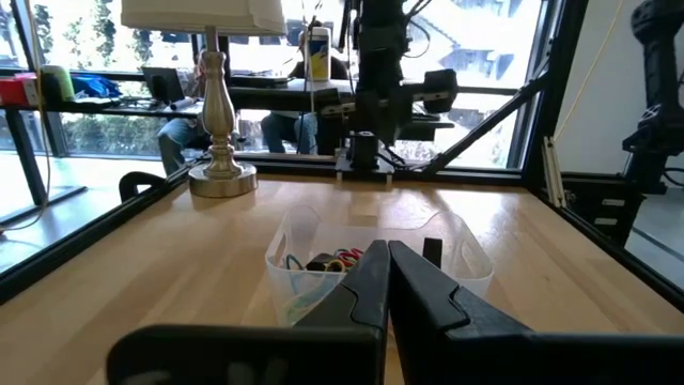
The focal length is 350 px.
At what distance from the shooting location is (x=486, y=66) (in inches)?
94.54

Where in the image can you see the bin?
(402,237)

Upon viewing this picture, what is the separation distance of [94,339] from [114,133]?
3.212 m

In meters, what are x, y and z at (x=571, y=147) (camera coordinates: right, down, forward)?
(1.458, -0.320, 2.212)

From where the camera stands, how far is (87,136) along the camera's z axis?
9.611 feet

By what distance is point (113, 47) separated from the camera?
257.2 centimetres

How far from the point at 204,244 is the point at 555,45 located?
712mm

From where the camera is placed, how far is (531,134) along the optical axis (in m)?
0.716

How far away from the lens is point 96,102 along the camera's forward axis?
161.0 cm

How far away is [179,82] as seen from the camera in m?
1.673

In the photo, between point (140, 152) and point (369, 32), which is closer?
point (369, 32)

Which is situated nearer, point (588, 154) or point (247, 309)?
point (247, 309)

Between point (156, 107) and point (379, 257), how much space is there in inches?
70.35

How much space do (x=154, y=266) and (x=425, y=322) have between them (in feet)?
1.391

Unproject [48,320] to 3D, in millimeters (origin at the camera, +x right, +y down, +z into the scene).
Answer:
(-277, 116, 320)

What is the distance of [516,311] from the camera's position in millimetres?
362

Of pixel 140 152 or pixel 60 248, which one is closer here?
pixel 60 248

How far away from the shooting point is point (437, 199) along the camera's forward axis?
652 mm
